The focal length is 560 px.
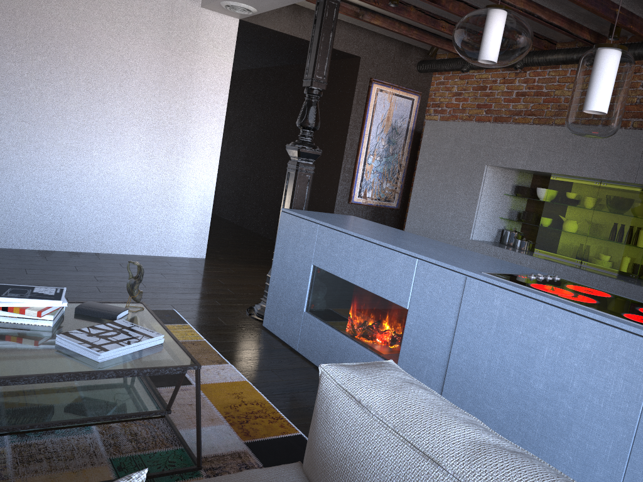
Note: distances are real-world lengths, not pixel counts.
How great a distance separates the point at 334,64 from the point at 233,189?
2995 millimetres

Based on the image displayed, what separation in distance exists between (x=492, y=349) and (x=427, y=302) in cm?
41

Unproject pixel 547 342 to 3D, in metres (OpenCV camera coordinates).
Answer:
(0.82, 0.36, 2.02)

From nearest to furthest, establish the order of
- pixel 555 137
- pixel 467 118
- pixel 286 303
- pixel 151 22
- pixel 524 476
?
pixel 524 476
pixel 286 303
pixel 555 137
pixel 151 22
pixel 467 118

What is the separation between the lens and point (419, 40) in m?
5.87

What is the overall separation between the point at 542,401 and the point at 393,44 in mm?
5323

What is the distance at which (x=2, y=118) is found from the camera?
15.0 ft

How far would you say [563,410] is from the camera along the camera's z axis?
6.41 feet

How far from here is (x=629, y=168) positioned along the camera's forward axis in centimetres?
411

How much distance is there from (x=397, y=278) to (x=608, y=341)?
3.50 ft

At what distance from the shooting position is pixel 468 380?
2.31 m

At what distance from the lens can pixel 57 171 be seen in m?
4.89

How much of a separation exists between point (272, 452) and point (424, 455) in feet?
4.02

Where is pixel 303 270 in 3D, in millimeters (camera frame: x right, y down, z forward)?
(-111, 158, 3446)

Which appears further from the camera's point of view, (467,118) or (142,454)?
(467,118)

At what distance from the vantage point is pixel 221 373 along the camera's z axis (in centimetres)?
294

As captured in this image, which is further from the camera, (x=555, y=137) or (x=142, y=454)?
(x=555, y=137)

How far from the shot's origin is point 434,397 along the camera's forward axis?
140 centimetres

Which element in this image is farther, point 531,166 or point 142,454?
point 531,166

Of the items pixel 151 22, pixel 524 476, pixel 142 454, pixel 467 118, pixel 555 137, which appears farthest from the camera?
pixel 467 118

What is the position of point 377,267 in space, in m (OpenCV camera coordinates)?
(0.29, 0.11, 2.85)

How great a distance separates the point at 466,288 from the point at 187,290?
2.69 meters

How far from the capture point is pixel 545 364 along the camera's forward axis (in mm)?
2024
